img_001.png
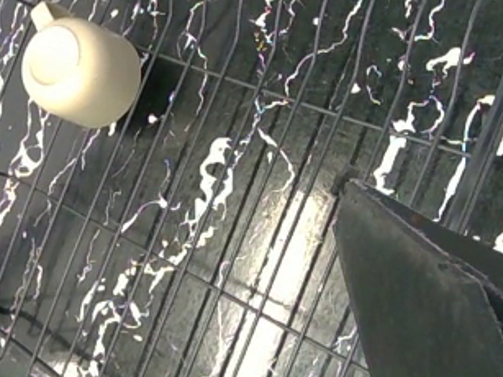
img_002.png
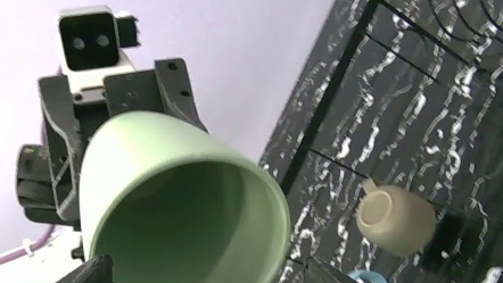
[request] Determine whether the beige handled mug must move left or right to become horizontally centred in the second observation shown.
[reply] left
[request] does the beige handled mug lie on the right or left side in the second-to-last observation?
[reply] left
